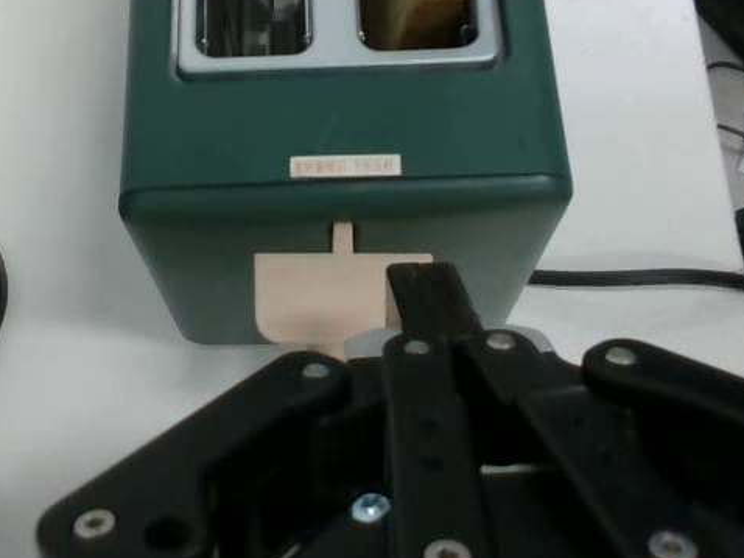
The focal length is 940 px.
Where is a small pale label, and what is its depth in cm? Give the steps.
Position in the image: (357, 165)
Edges: (290, 168), (400, 165)
Size in pixels = sqrt((400 - 290)^2 + (168 - 165)^2) = 110 px
True size: about 3.0 cm
Distance from the camera = focal length * true size / size in pixels = 940 * 3.0 / 110 = 25.6 cm
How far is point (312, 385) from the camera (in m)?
0.139
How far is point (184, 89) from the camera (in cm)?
26.8
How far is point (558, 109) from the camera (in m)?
0.264
